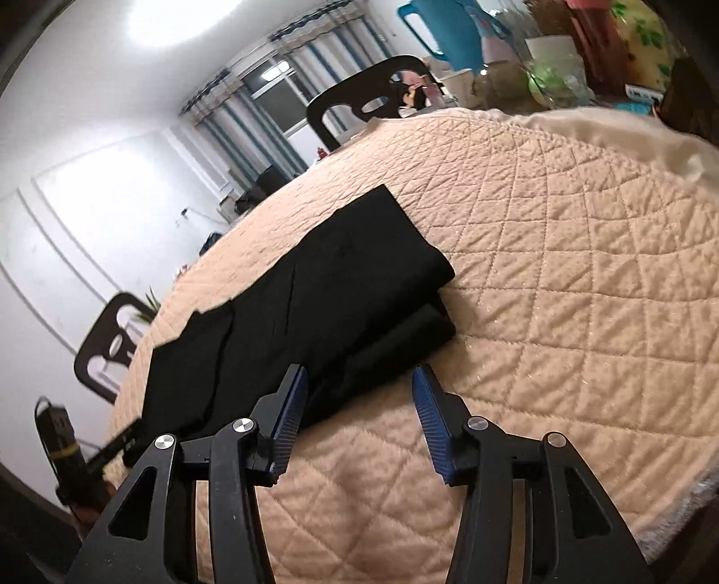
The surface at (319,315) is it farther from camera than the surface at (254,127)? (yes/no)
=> no
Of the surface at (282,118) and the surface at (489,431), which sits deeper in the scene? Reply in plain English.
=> The surface at (282,118) is more distant.
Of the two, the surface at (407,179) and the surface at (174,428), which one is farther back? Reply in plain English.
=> I'd go with the surface at (407,179).
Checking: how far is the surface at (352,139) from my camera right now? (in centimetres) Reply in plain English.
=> I'd say 66.2 cm.
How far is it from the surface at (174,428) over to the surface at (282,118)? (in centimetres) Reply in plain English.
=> I get 467.7 cm.
